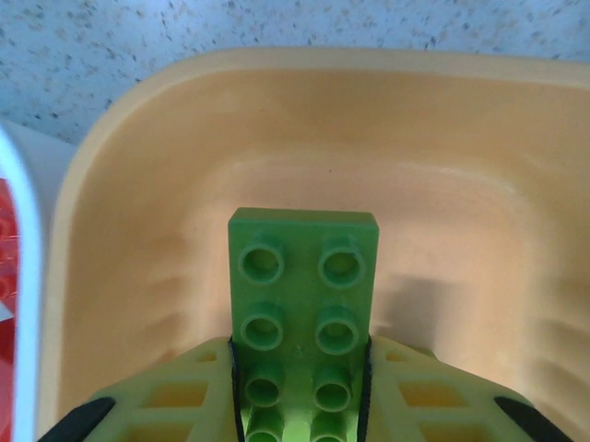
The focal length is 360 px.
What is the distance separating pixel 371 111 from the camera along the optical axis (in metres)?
0.104

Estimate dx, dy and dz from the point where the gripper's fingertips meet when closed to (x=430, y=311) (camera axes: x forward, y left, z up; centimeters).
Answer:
(4.7, -5.1, 0.1)

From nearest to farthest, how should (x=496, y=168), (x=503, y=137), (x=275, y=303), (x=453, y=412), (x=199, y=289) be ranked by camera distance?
(x=453, y=412)
(x=275, y=303)
(x=503, y=137)
(x=496, y=168)
(x=199, y=289)

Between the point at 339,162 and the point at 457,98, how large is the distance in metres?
0.055

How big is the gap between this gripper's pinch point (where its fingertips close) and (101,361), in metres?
0.061

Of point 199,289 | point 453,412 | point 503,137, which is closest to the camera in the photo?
point 453,412

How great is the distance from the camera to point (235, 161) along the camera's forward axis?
0.453 feet

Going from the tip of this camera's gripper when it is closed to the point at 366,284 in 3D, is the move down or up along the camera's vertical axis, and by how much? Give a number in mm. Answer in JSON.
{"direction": "up", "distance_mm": 22}

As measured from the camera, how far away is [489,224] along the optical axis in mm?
135

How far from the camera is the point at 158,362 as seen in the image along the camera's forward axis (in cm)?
13.6

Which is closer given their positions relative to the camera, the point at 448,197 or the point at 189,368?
the point at 189,368

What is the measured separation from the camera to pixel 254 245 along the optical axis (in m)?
0.073

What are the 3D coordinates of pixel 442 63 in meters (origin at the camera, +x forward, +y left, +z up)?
(0.081, -0.033, 0.037)

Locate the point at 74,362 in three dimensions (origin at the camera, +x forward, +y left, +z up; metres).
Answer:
(0.096, 0.060, -0.037)

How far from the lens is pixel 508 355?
13.7cm

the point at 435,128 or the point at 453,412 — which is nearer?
the point at 453,412

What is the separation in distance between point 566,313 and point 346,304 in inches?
3.71

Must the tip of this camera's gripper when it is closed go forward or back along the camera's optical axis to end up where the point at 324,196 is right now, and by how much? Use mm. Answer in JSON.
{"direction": "forward", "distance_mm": 50}

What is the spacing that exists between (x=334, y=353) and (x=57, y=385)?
0.240 feet

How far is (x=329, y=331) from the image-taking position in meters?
0.081

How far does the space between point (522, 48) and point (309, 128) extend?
3.61 inches

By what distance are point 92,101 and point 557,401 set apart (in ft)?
0.721

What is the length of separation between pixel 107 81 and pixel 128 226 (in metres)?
0.088

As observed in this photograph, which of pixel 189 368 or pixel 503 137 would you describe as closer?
pixel 189 368

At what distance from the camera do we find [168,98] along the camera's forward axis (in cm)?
8.7

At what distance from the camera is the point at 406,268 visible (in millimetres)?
141

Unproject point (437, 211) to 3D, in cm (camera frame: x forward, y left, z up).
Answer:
(13.8, -5.4, 0.5)
